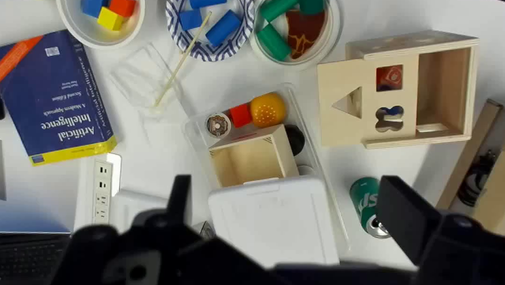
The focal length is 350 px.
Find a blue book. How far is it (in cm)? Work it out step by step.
Location: (39, 68)
Edges: (28, 39), (69, 158)
Size in the image = √((69 - 28)² + (158 - 39)²) = 126 px
Physical size ≈ 23.3 cm
Depth = focal length × physical size / size in the image = 350 × 23.3 / 126 = 64.7 cm
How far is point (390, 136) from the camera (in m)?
0.513
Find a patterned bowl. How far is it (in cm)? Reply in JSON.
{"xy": [207, 53], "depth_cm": 60.2}
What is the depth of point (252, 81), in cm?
64.5
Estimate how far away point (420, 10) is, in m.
0.560
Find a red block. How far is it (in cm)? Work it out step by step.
Location: (123, 3)
Edges: (111, 0), (133, 9)
Size in the image = √((133 - 111)² + (9 - 0)²) = 24 px
Physical size ≈ 4.0 cm
Depth = focal length × physical size / size in the image = 350 × 4.0 / 24 = 58.3 cm
